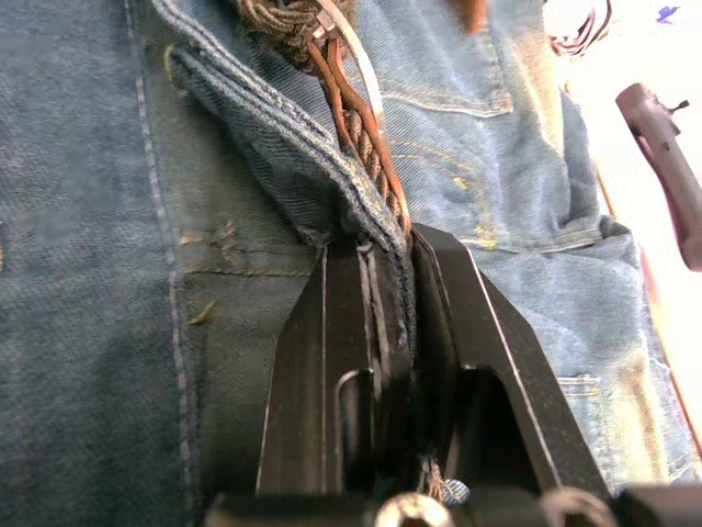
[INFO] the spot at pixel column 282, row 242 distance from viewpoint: 12.5 centimetres.
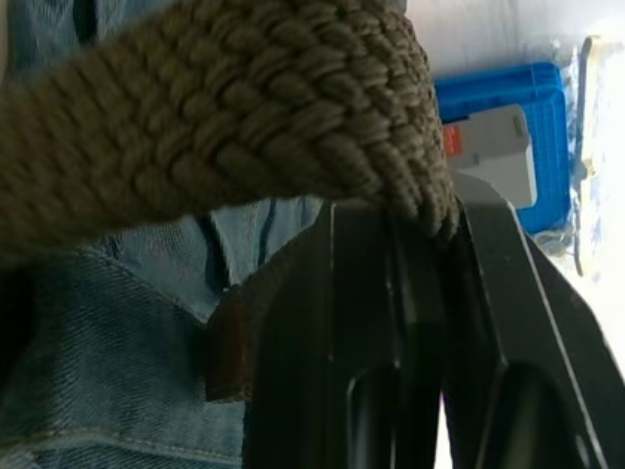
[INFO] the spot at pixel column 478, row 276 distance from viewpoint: 6.3 centimetres.
